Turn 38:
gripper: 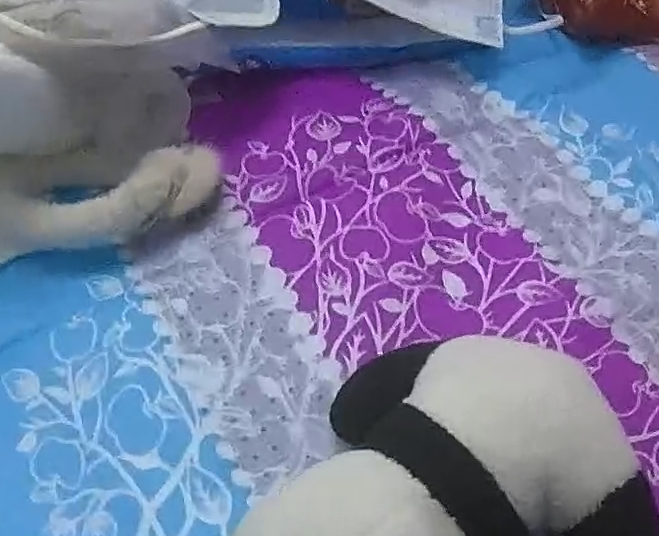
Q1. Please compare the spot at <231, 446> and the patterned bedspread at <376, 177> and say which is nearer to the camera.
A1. spot at <231, 446>

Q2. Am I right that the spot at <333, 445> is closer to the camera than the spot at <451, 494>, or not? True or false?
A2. False.

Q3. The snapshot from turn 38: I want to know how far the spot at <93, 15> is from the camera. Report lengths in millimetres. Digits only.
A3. 221

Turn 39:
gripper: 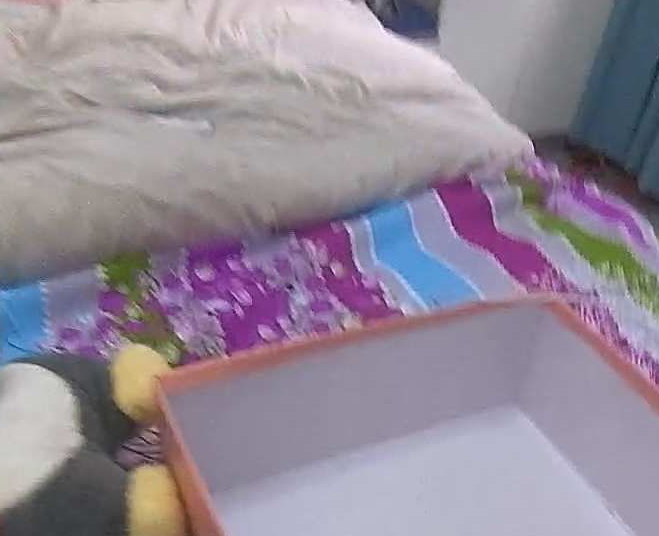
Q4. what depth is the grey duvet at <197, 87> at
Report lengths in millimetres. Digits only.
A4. 953

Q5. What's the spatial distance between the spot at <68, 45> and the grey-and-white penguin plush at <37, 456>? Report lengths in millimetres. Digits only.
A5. 776

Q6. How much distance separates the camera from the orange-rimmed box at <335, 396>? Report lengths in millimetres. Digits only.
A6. 507

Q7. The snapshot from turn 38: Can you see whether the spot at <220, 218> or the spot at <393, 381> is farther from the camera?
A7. spot at <220, 218>

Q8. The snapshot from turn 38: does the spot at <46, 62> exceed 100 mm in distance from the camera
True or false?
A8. True.

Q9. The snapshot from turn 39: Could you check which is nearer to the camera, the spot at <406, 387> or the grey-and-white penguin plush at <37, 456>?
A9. grey-and-white penguin plush at <37, 456>

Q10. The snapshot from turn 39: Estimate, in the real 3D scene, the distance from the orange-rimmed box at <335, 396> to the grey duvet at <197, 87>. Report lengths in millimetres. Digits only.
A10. 580

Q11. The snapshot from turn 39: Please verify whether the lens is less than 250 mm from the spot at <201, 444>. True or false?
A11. False.

